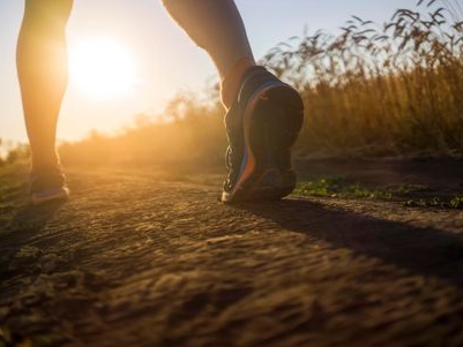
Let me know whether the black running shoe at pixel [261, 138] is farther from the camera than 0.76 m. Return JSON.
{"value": true}
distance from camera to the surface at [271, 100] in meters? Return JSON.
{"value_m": 1.18}
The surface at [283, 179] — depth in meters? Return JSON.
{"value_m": 1.23}
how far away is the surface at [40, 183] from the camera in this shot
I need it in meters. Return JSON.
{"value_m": 1.58}
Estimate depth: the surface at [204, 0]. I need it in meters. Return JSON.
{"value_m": 1.29}
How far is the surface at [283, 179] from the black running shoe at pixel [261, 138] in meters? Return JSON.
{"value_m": 0.08}
